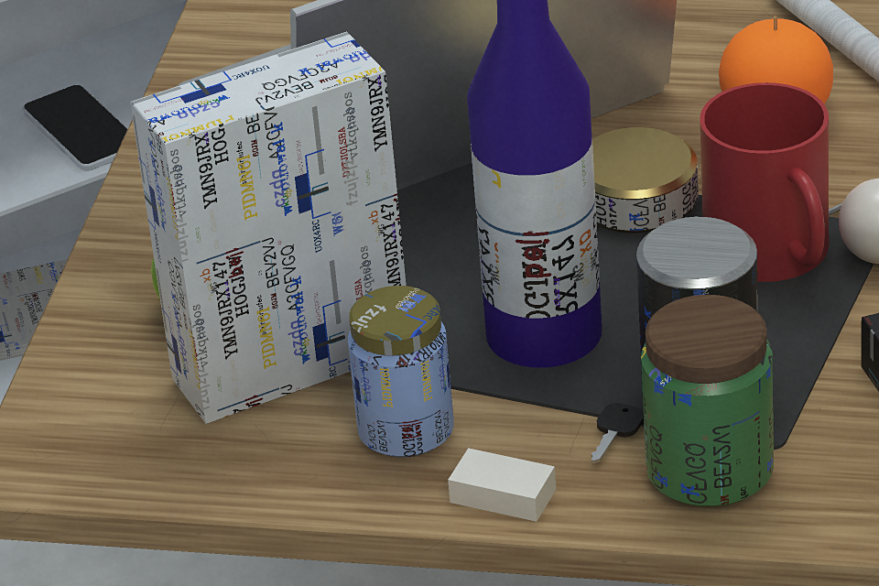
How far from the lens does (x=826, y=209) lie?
84.51 inches

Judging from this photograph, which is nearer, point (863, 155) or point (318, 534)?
point (318, 534)

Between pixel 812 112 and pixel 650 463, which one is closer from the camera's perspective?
pixel 650 463

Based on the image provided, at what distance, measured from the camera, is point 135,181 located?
2.303 meters

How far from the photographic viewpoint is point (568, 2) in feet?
7.312

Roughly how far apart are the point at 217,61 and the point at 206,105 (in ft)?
1.503

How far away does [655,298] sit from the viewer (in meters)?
1.989

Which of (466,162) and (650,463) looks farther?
(466,162)

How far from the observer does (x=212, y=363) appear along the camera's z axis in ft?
6.709

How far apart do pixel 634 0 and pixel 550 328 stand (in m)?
0.303

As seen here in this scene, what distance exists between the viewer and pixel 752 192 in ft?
6.916

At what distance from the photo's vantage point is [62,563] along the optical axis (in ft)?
10.309

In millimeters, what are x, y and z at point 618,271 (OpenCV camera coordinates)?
(120, -14, 2170)

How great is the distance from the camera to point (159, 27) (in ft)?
11.404

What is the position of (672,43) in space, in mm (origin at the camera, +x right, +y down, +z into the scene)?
(166, -178, 2314)

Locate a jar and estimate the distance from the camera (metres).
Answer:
(400,372), 1.984 metres

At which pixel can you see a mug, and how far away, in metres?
[769,173], 2.097 metres

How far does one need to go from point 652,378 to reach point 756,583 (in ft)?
0.459

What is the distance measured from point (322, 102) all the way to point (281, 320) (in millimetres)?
155
